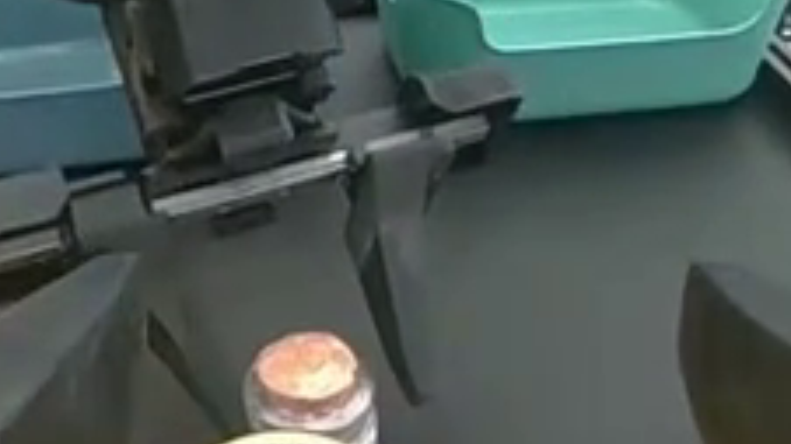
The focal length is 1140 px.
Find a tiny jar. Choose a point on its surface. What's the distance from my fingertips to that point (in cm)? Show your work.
Where the fingertips would meet: at (421, 306), depth ≈ 10.9 cm
Tiny jar: at (302, 386), depth ≈ 32.5 cm
Ahead = object depth - fingertip depth = 32.5 - 10.9 = 21.6 cm
Right of the fingertips ≈ -1.3 cm
Down from the fingertips ≈ 6.0 cm
Distance = √(ahead² + right² + down²) = √(21.6² + (-1.3)² + 6.0²) = 22.5 cm
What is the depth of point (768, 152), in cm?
54.1
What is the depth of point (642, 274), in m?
0.46
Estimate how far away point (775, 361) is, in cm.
8.8
